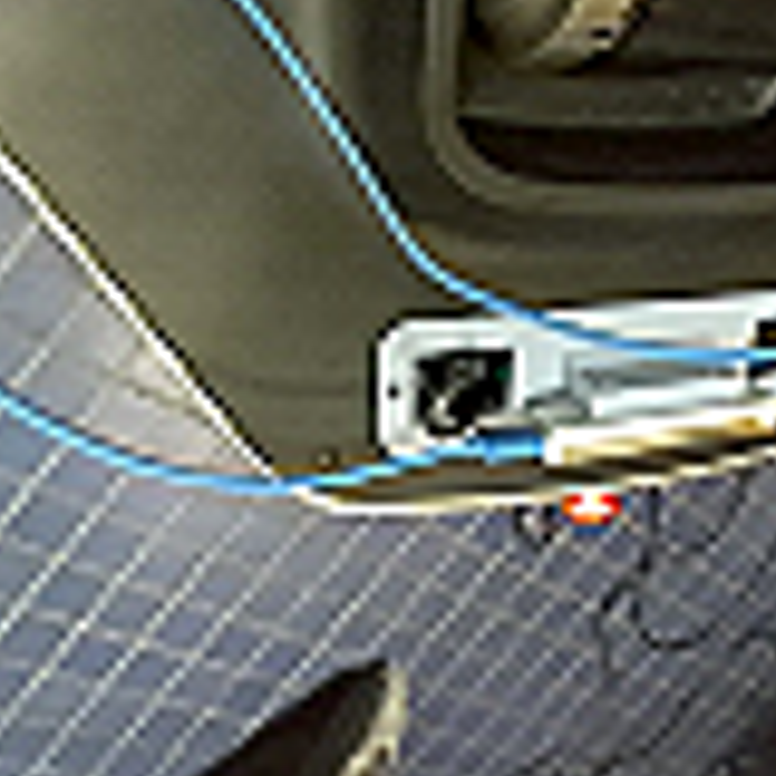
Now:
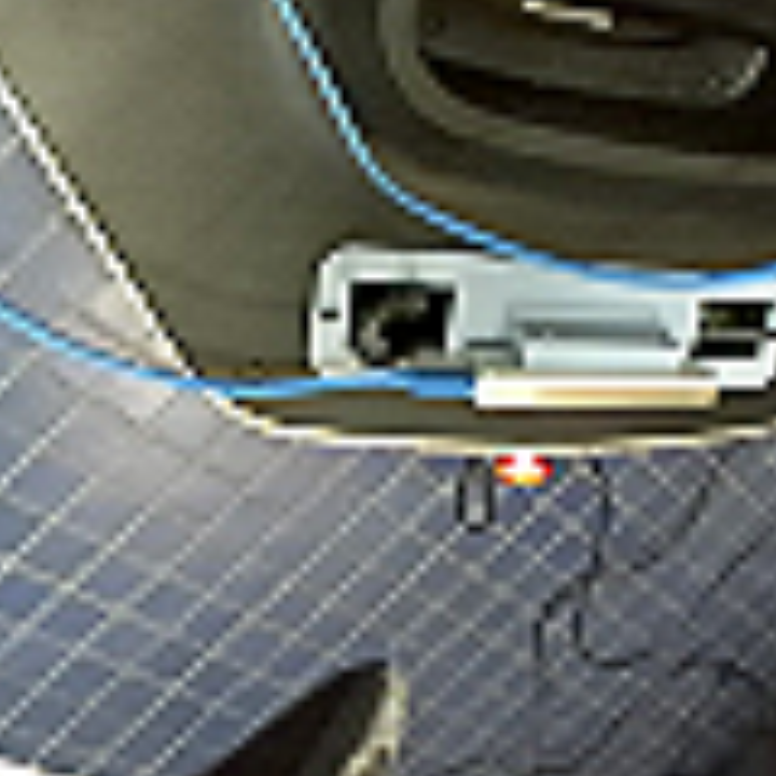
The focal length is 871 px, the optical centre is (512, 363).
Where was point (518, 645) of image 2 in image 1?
[580, 639]
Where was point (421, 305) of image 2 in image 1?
[481, 370]
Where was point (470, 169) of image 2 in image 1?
[516, 233]
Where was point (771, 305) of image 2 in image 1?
out of view
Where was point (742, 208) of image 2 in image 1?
out of view
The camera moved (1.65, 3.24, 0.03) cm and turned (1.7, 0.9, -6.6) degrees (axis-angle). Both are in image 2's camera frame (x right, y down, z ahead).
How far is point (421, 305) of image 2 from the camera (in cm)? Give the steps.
Match in image 1: (481, 370)
Lens distortion: small
Corrected for the turn = (481, 370) rotated by (-1.7, -0.9, 6.6) degrees = (465, 391)
Parallax in y = 391 - 305 = 86 px
Pixels from centre = 391 - 363 = 28 px
Depth = (focal length × move down - pixels from centre × move ahead) / parallax = (871 × 3.24 - 28 × 0.03) / 86 = (2822.04 - 0.84) / 86 = 2821.2 / 86 = 32.8 cm
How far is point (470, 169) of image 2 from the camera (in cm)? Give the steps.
Match in image 1: (516, 233)
Lens distortion: small
Corrected for the turn = (516, 233) rotated by (-1.7, -0.9, 6.6) degrees = (516, 260)
Parallax in y = 260 - 169 = 91 px
Pixels from centre = 260 - 363 = -103 px
Depth = (focal length × move down - pixels from centre × move ahead) / parallax = (871 × 3.24 - (-103) × 0.03) / 91 = (2822.04 - (-3.09)) / 91 = 2825.13 / 91 = 31.0 cm
